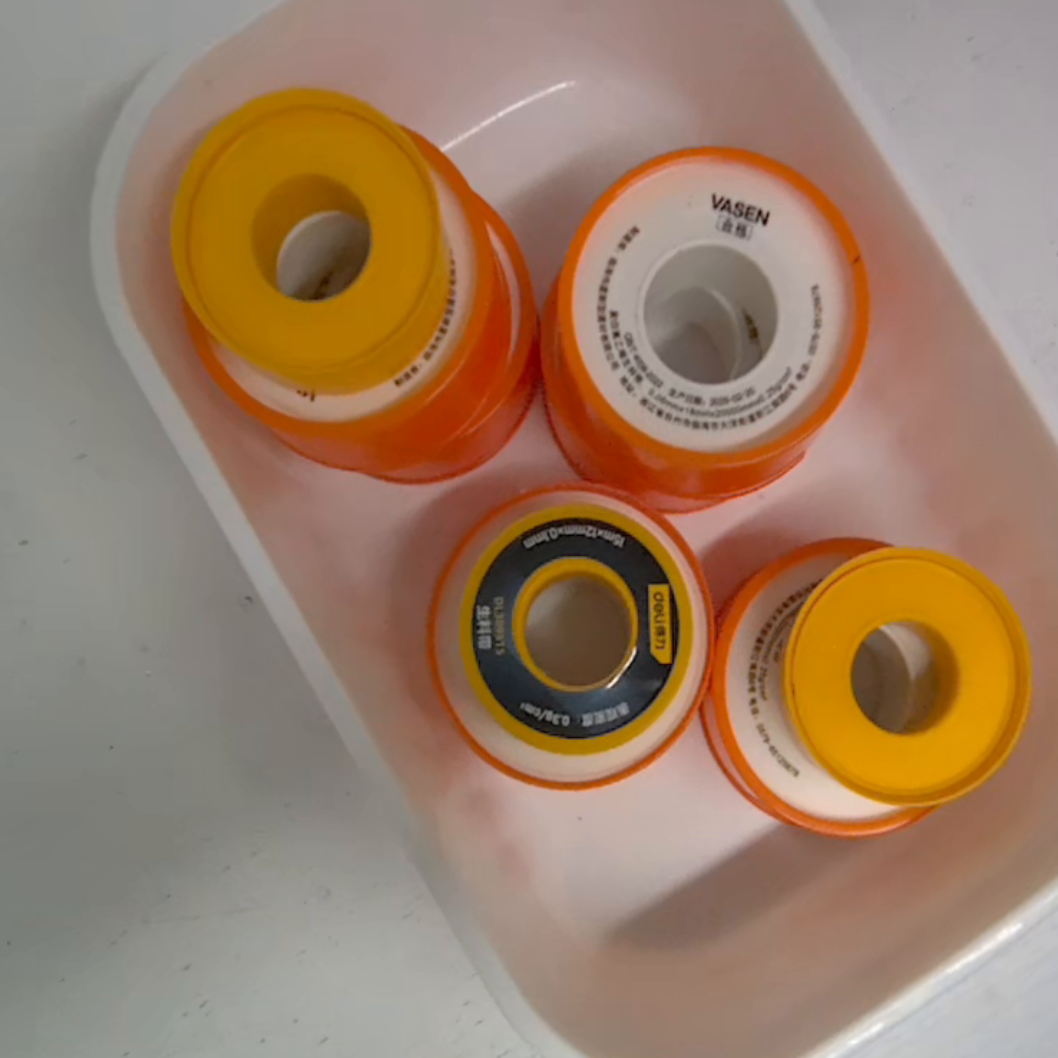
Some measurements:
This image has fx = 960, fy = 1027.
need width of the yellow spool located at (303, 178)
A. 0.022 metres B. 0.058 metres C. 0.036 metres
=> B. 0.058 metres
